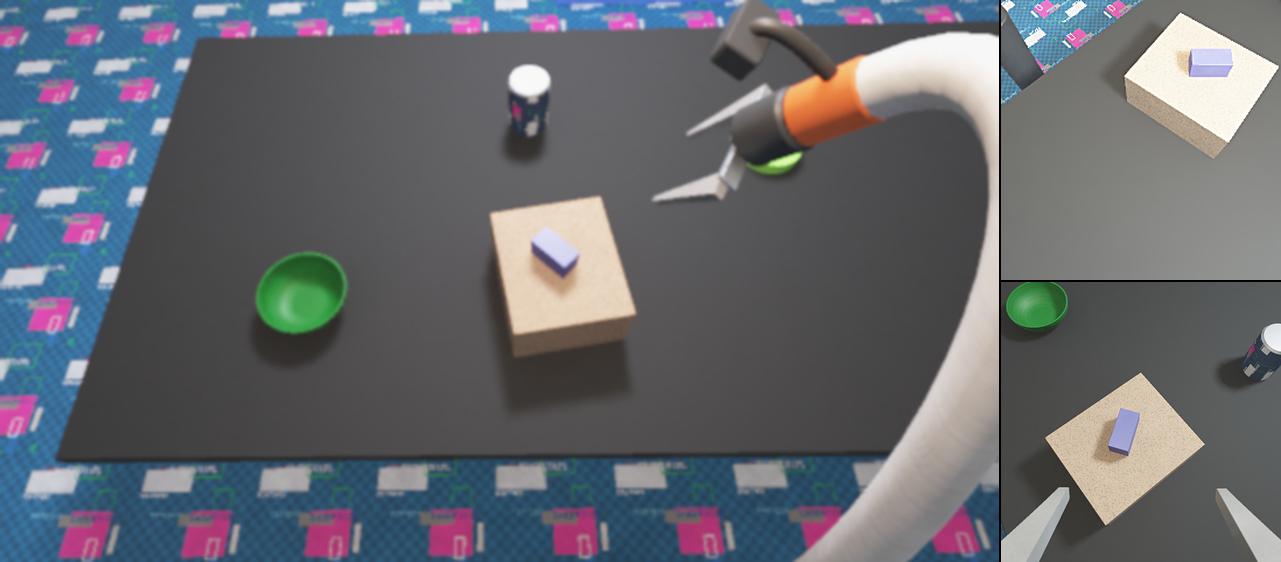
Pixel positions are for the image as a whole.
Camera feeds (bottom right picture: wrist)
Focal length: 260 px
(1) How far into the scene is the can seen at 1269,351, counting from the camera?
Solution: 50.1 centimeters
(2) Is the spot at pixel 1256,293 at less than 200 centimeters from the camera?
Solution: Yes
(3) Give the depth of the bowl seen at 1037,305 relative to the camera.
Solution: 64.6 centimeters
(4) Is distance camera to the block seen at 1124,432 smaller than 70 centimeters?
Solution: Yes
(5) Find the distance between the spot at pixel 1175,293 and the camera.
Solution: 67.8 centimeters
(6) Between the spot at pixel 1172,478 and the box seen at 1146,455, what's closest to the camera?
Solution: The box seen at 1146,455
